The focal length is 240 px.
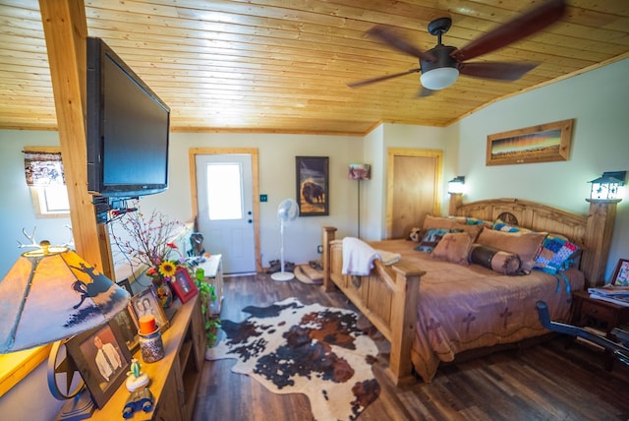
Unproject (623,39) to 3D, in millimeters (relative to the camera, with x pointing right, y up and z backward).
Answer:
(2440, 1346, -1915)

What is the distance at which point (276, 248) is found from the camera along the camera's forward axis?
417 cm

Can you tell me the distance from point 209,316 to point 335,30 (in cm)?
279

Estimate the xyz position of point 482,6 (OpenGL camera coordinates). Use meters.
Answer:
(1.12, 1.36, -1.62)

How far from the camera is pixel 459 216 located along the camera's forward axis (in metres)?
3.53

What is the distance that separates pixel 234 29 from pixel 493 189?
11.3ft

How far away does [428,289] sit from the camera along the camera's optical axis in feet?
6.14

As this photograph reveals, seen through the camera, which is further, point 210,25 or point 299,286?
point 299,286

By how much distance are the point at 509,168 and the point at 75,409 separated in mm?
4082

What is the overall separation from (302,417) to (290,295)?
1.68 m

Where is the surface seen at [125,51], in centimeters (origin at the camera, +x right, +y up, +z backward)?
(-153, 129, -197)

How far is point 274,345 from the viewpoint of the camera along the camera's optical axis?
7.26 ft

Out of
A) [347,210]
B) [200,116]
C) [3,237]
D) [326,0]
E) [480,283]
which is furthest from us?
[347,210]

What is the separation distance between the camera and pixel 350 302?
298cm

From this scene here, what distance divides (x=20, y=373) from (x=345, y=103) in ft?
10.8

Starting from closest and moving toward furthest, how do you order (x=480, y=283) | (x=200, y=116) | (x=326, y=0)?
(x=326, y=0) → (x=480, y=283) → (x=200, y=116)

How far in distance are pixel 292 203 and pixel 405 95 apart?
6.65 feet

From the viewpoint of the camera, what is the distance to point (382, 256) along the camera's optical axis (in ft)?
7.02

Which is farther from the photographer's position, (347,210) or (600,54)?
(347,210)

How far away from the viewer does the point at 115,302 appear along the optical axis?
31.4 inches

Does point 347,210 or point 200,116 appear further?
point 347,210

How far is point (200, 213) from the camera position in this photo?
151 inches

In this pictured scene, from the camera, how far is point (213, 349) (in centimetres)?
219
